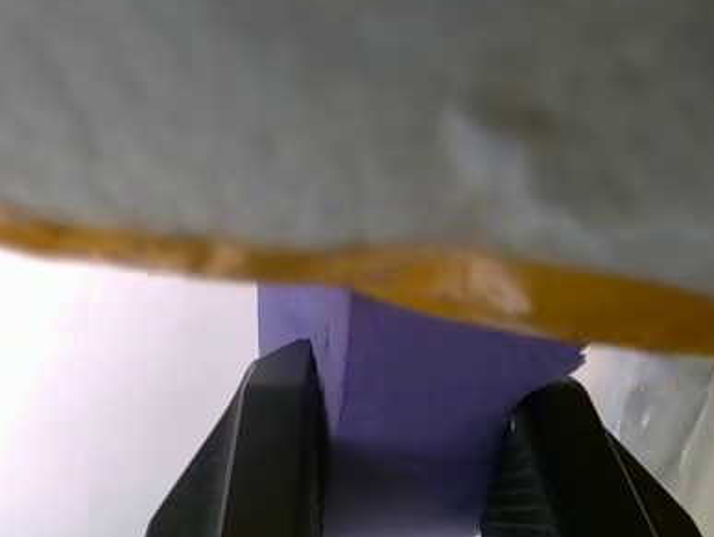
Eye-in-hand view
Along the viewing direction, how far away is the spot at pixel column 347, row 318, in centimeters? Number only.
6.6
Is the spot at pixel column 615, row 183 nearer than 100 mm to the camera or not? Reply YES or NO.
YES
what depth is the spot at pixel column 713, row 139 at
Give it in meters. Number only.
0.046
